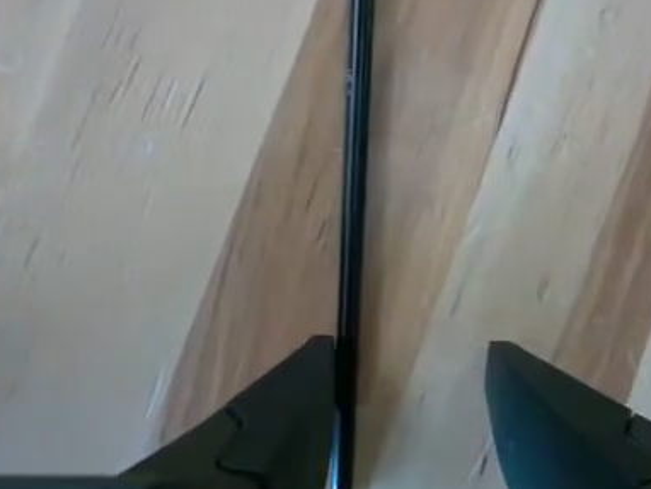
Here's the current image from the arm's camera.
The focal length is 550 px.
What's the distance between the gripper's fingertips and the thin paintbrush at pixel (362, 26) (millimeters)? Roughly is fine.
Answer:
68
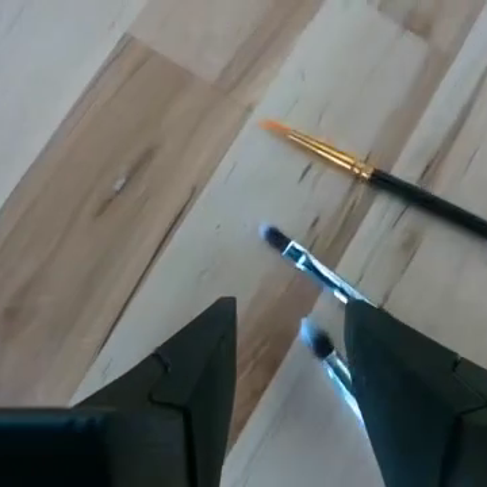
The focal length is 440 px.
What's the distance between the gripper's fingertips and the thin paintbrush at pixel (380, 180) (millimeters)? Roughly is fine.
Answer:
52
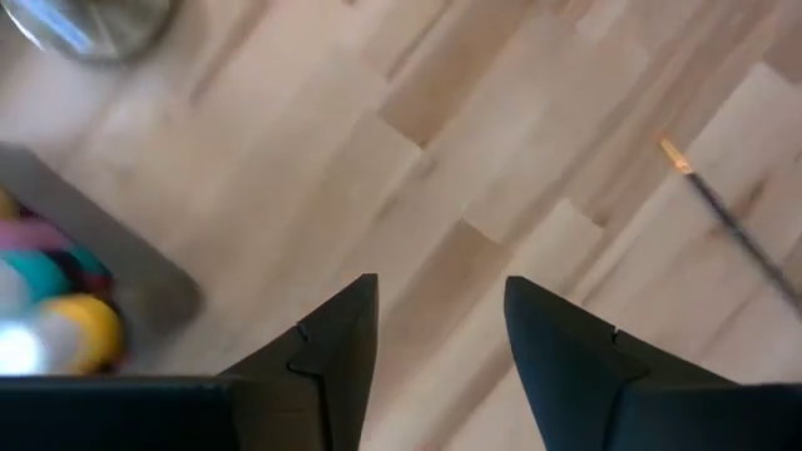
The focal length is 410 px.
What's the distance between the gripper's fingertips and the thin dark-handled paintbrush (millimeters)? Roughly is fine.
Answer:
251
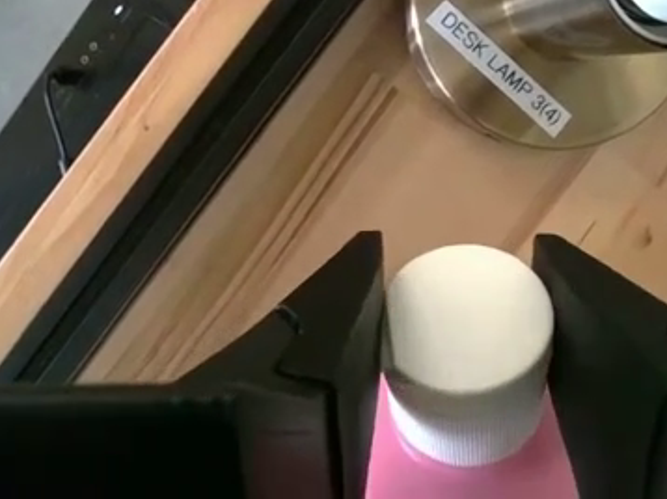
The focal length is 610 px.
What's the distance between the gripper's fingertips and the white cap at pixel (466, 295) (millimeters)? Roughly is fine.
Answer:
18
